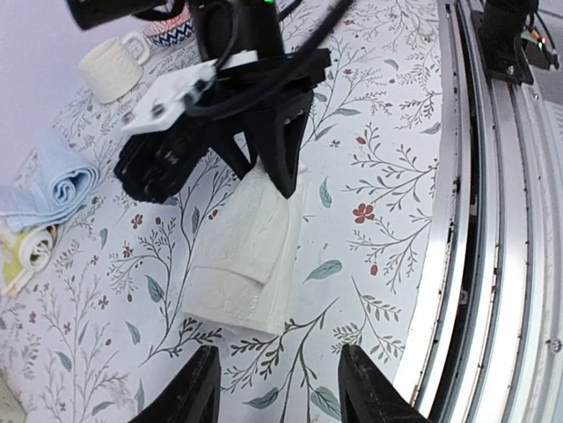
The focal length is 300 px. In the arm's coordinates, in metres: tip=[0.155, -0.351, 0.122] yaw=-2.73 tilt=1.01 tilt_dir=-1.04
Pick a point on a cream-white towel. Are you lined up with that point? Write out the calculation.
Cream-white towel: pixel (239, 282)
Spot straight below the gripper: (312, 366)
Offset right in the picture ≈ -0.036 m
Offset up in the picture ≈ 0.048 m
Picture right, in the arm's axes = (cos(yaw), sin(yaw)) = (cos(-2.73), sin(-2.73)) = (-0.916, -0.400)
Picture up, in the arm's axes = (-sin(yaw), cos(yaw)) = (0.400, -0.916)
Move = offset right × picture right + offset up × picture up = -0.036 × (-0.916, -0.400) + 0.048 × (0.400, -0.916) = (0.052, -0.030) m
Goal = tip + move = (0.155, -0.351) + (0.052, -0.030) = (0.207, -0.381) m
Distance to move = √(0.052² + (-0.030)²) = 0.060 m
Lined up (within 0.02 m)? 0.060 ≥ 0.02, so no
